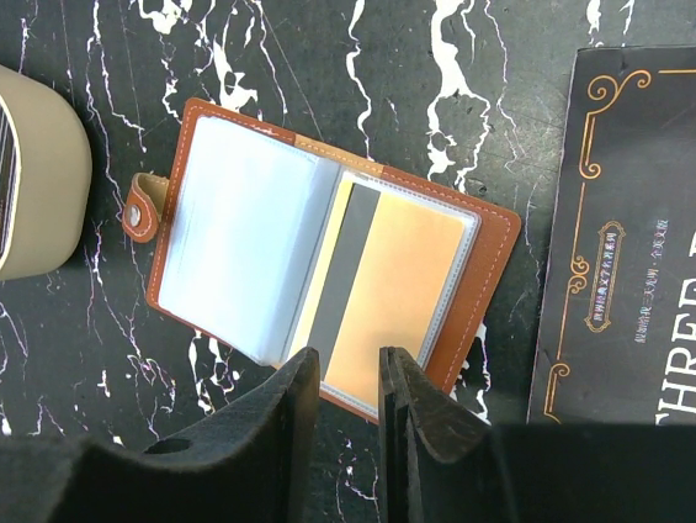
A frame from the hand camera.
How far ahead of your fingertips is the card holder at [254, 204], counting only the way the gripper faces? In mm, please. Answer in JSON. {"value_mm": 80}
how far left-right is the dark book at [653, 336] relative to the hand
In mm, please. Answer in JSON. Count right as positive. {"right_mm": 106}
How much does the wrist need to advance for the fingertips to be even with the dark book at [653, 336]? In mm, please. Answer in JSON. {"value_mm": 13}
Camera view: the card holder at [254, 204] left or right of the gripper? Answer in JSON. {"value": "left"}
